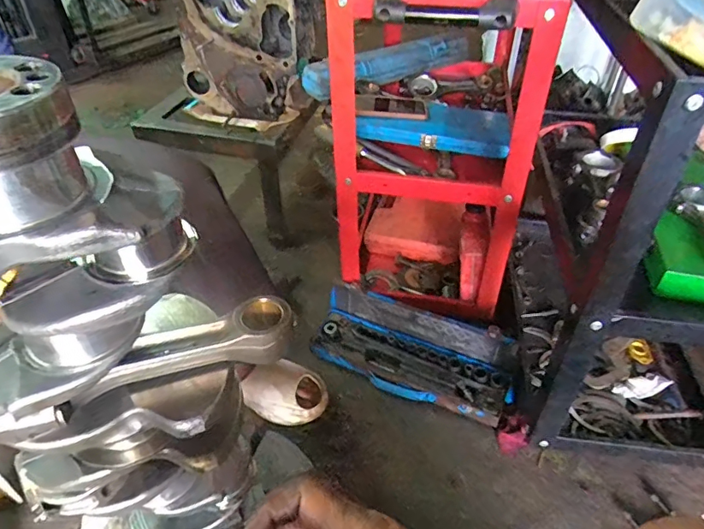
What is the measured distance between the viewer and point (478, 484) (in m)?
0.876

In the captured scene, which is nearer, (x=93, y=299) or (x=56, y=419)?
(x=93, y=299)

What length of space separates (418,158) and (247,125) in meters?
0.494

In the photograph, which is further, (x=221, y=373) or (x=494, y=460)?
(x=494, y=460)

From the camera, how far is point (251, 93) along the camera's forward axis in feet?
4.001

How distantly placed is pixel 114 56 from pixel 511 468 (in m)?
2.553

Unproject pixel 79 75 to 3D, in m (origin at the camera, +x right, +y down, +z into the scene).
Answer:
(-1.314, -0.912, 2.378)

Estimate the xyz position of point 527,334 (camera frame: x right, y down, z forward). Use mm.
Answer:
(384, 152, 1046)

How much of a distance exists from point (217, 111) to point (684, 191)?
106.1 cm

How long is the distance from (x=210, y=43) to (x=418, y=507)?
1.087 meters

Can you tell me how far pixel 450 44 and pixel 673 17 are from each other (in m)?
0.851

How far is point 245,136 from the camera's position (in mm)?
1164

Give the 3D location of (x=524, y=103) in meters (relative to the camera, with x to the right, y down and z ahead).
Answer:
(0.279, -0.261, 0.766)

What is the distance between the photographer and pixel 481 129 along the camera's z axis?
1019mm

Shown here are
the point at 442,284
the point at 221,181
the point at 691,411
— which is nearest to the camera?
the point at 691,411

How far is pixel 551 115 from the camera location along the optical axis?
1129mm

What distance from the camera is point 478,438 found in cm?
93.5

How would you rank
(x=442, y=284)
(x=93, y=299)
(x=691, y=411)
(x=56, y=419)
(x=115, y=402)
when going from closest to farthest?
(x=93, y=299) < (x=56, y=419) < (x=115, y=402) < (x=691, y=411) < (x=442, y=284)

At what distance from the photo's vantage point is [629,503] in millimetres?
828

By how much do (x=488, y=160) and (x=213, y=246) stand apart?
0.531 metres

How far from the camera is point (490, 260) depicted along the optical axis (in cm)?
99.9

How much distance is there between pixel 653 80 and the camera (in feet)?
1.550
